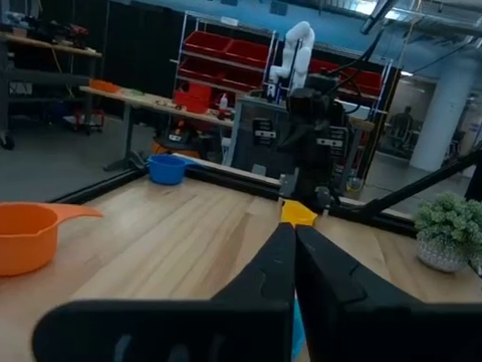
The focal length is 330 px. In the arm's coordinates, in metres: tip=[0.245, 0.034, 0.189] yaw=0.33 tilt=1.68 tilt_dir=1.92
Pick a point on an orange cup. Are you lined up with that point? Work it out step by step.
Orange cup: pixel (23, 236)
Where the gripper would land if it went straight down: below the image
Offset right in the image ~ -0.235 m
Offset up in the image ~ 0.208 m
Image right, in the arm's axes = (cos(yaw), sin(yaw)) = (cos(0.33), sin(0.33)) = (0.946, 0.324)
Image up, in the arm's axes = (-sin(yaw), cos(yaw)) = (-0.324, 0.946)
Move = offset right * image right + offset up * image up = -0.235 * (0.946, 0.324) + 0.208 * (-0.324, 0.946) = (-0.290, 0.121) m
Goal = tip + move = (0.245, 0.034) + (-0.290, 0.121) = (-0.045, 0.155) m
Length of the move = sqrt((-0.290)**2 + 0.121**2) = 0.314 m
Lined up (within 0.02 m)? 0.314 >= 0.02, so no
